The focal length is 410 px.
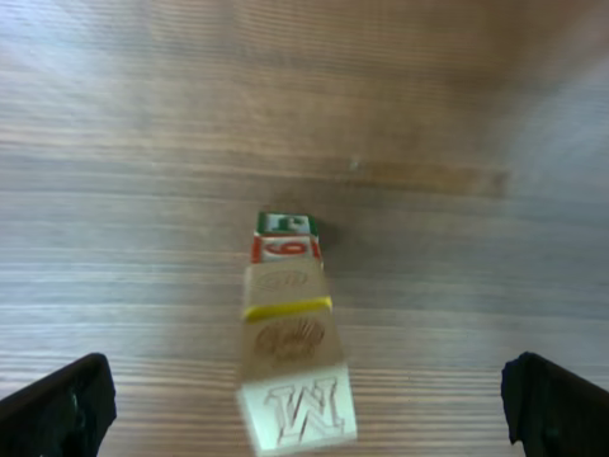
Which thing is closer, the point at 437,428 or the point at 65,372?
the point at 65,372

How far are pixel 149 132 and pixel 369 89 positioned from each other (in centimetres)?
10.9

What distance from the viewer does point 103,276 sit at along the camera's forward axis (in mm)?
228

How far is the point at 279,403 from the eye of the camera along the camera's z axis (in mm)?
108

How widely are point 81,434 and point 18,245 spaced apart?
0.172 metres

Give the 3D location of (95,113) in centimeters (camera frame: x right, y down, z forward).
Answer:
(-9.8, -5.4, 19.5)

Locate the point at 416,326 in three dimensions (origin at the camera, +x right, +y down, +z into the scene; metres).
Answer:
(0.070, 0.062, 0.256)

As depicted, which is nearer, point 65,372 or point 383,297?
point 65,372

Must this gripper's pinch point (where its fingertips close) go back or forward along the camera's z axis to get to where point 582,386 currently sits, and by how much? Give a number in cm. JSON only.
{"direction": "back", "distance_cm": 2.2}

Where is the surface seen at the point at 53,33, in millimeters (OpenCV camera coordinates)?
(-109, -85, 182)

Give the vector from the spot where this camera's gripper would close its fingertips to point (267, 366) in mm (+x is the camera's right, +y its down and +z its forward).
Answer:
(-12, 4, 18)

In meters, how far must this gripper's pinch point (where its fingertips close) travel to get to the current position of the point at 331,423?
0.025

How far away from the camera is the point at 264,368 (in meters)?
0.112

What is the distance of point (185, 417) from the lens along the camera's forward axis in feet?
0.888

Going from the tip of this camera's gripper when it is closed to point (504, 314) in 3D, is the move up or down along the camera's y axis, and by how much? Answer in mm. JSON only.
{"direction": "down", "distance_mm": 20}

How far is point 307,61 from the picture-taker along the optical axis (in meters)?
0.192

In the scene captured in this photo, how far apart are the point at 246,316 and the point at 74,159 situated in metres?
0.132

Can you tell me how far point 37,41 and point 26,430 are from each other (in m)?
0.177

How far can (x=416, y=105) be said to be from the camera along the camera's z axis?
0.203 meters

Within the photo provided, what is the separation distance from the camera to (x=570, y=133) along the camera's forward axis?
21.4cm

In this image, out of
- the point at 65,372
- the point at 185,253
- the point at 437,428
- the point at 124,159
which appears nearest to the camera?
the point at 65,372

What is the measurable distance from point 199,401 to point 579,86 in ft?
0.933

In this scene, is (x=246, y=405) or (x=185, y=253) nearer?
(x=246, y=405)

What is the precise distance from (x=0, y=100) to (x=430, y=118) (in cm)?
20.3

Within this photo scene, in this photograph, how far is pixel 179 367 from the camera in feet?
0.837

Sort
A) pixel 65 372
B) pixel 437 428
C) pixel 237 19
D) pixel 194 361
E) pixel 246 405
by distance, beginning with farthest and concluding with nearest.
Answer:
pixel 437 428 > pixel 194 361 > pixel 237 19 > pixel 246 405 > pixel 65 372

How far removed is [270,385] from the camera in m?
0.107
